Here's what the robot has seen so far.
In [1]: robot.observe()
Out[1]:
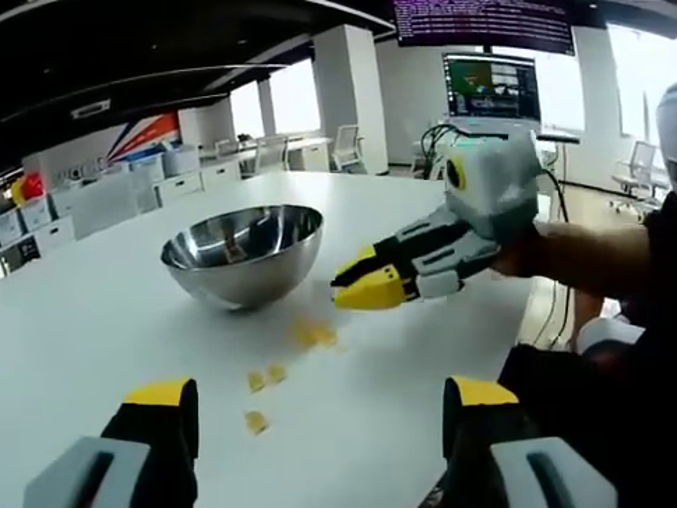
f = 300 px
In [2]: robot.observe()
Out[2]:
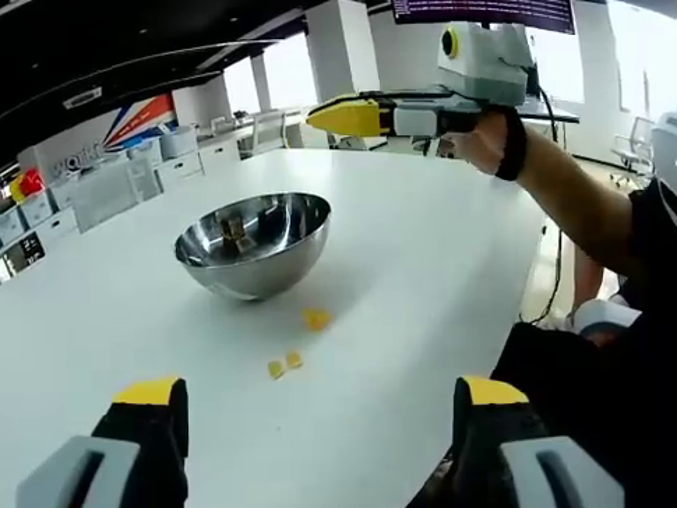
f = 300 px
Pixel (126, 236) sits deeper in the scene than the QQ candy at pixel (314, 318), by 34.2 cm.
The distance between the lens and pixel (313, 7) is 324.8 cm.
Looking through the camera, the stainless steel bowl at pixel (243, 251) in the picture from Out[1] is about 38.6 cm away.
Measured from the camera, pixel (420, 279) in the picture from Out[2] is 35.7 cm away.
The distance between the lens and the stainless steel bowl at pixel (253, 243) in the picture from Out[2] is 40.0 cm.
